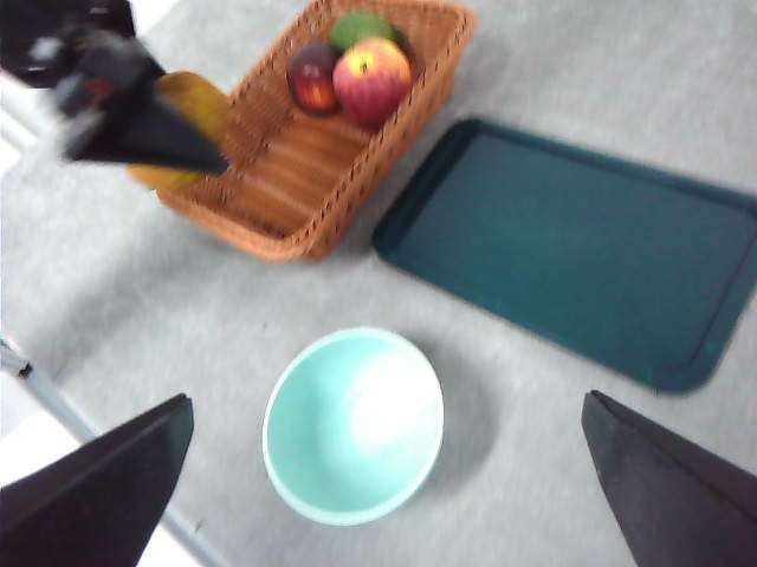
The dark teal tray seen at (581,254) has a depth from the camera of 16 inches.
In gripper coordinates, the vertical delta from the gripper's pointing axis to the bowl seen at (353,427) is 7 inches down.
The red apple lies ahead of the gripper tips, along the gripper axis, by 15 inches.
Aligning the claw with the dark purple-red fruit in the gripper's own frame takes 3 inches to the left and 3 inches up.
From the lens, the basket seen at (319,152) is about 20 inches away.
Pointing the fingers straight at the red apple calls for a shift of 0 inches to the left and 3 inches up.
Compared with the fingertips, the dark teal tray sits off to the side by 6 inches to the right.
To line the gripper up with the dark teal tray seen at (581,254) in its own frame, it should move 6 inches to the right and 2 inches down.
